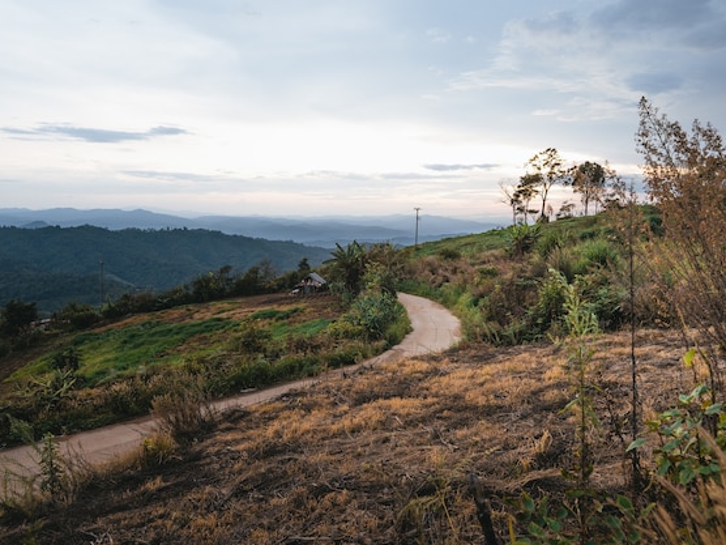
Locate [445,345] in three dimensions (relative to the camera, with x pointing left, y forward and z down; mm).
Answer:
(-1594, 9268, 1404)

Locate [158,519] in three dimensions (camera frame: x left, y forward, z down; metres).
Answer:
(1.34, 3.24, 1.63)

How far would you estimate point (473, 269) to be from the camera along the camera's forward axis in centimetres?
1630

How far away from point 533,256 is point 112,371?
1074cm

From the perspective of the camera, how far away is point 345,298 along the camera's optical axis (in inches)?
651

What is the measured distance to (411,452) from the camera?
12.0ft

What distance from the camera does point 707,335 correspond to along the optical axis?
2.31 meters

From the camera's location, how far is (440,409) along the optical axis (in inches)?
190

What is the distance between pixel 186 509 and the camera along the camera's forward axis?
3.33 meters

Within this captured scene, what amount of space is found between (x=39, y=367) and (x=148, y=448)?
1571cm

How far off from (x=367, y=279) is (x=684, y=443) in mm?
14242

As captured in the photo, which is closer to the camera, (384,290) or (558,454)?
(558,454)

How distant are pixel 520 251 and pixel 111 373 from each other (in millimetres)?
12773

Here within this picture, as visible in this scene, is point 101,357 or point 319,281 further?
point 319,281

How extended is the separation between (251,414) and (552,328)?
499 centimetres

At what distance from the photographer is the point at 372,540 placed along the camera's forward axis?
8.53ft

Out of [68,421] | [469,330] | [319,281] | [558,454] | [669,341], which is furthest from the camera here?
[319,281]

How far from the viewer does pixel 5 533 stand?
3.34m

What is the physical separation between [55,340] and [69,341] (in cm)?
250

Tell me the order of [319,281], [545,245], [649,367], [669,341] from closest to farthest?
1. [649,367]
2. [669,341]
3. [545,245]
4. [319,281]

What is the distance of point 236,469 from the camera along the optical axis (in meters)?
3.92

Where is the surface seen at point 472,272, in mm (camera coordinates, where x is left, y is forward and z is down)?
(-3575, 15798, 5)

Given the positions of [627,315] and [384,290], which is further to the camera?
[384,290]
